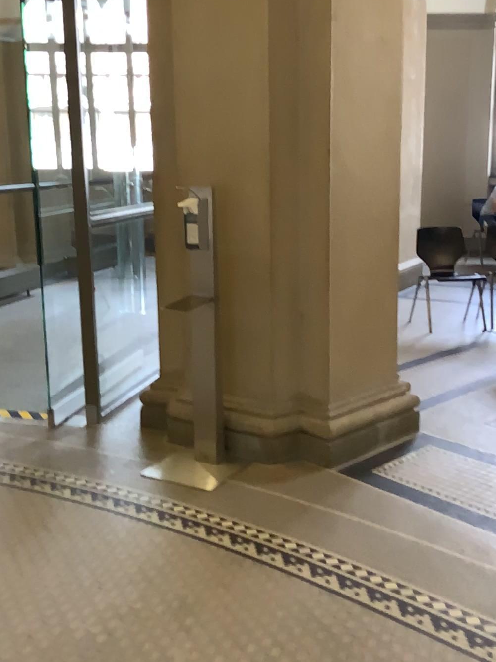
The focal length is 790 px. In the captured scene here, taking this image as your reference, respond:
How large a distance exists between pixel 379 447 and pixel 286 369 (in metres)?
0.63

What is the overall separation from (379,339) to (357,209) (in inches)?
27.4

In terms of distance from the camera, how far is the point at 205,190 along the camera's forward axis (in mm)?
3642

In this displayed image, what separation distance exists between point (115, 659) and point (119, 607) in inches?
10.8

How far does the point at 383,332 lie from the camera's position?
4.06 metres

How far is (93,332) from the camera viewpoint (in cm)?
438

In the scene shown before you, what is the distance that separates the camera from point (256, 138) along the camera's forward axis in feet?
11.9

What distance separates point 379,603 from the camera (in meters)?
2.70

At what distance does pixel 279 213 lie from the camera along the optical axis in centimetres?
373

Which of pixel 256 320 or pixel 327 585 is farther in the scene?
pixel 256 320

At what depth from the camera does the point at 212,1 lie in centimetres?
360

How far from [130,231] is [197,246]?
98 centimetres

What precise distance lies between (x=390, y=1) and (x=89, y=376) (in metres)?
2.48

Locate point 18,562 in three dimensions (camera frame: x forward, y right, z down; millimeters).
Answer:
(3012, -859, 868)

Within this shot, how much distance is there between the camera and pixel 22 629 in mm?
2603

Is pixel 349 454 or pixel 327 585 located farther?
pixel 349 454

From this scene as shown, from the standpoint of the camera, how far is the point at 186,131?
3.83 m

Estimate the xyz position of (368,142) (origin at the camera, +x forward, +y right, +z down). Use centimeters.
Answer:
(373, 57, -90)

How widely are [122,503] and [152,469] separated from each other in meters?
0.36

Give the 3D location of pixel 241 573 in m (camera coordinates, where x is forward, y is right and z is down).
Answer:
(2.89, -0.02, 0.87)
